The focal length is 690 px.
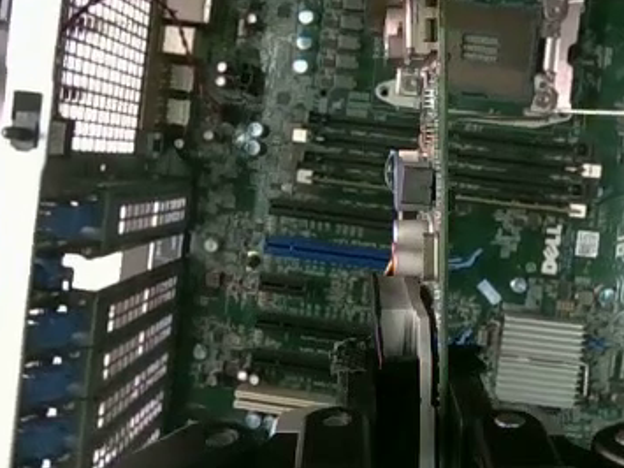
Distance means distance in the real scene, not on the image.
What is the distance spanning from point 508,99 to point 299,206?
124mm

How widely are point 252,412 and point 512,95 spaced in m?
0.217

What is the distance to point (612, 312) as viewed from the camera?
356 millimetres

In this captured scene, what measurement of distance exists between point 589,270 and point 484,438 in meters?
0.277

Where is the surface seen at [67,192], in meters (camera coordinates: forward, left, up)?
(0.271, 0.093, 0.016)

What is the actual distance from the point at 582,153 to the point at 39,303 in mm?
264

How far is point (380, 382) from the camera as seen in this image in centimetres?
14.1

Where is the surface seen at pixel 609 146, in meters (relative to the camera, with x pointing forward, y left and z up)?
(0.347, -0.155, 0.045)

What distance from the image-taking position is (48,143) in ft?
0.774

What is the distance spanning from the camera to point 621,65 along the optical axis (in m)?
0.343

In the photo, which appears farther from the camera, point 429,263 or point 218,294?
point 218,294

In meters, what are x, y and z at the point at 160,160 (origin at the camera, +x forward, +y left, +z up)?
(0.360, 0.077, 0.038)

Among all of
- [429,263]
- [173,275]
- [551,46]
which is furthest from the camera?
[173,275]

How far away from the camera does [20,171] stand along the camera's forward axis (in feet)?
0.770

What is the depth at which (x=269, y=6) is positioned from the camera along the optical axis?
1.201ft

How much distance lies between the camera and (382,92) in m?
0.361

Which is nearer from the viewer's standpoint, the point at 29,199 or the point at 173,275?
the point at 29,199

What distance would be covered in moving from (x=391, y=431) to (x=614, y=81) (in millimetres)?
278

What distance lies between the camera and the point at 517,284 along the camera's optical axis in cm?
36.0

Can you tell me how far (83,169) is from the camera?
11.48 inches

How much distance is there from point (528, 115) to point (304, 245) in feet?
0.446

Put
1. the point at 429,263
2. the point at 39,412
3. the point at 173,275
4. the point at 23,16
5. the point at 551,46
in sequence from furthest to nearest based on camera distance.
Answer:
the point at 173,275, the point at 551,46, the point at 39,412, the point at 23,16, the point at 429,263

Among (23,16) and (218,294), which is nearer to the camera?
(23,16)
